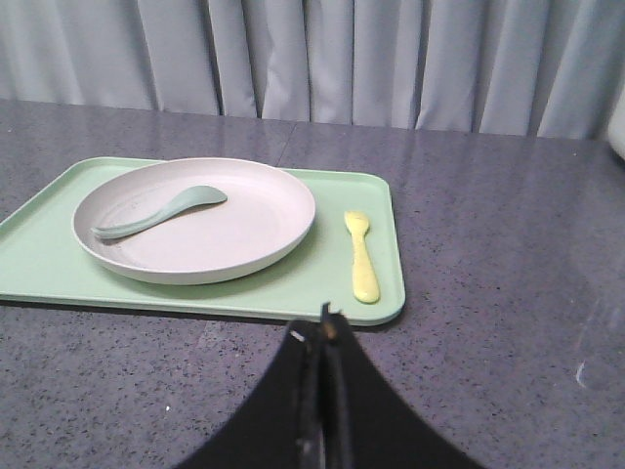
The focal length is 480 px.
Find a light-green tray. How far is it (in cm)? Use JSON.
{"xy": [39, 254], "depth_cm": 44.2}
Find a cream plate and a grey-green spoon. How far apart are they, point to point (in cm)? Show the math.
Cream plate: pixel (196, 218), depth ≈ 49.6 cm
Grey-green spoon: pixel (161, 211), depth ≈ 49.1 cm
Difference across the image ≈ 3.5 cm
Depth difference = 49.6 - 49.1 = 0.5 cm
Straight-line distance = √(difference across the image² + depth difference²) = √(3.5² + 0.5²) = 3.5 cm
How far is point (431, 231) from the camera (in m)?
0.504
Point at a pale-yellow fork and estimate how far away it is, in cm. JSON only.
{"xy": [360, 254], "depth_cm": 44.8}
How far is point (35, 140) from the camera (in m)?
0.692
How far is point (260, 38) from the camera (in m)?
0.764
